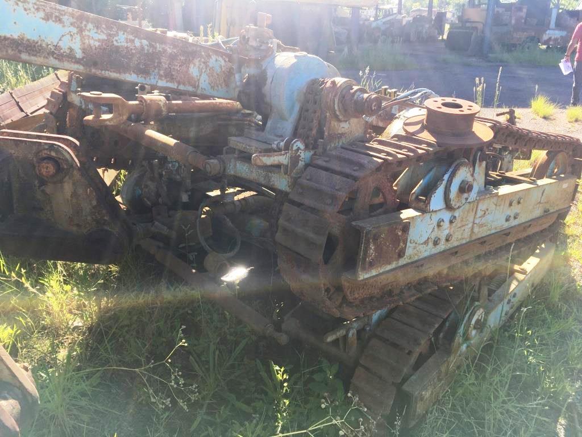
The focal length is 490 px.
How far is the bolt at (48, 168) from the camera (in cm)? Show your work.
Endpoints: (37, 168), (60, 168)
True size ~ 12.6 cm
Apparent size = 60 - 37 = 23 px
Depth = focal length * true size / apparent size = 490 * 12.6 / 23 = 268.4 cm
